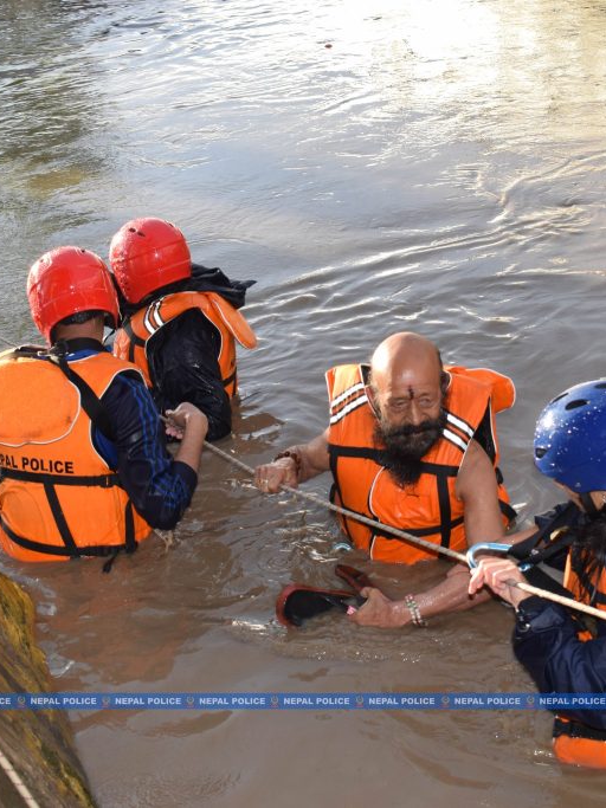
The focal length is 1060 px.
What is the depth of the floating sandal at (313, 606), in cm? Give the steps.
Opposite edges: (275, 605), (360, 605)
Real size ~ 37.3 cm
Size in pixels = 360 - 275 = 85 px
Distance from the camera = focal length * real size / size in pixels = 1060 * 37.3 / 85 = 465.2 cm
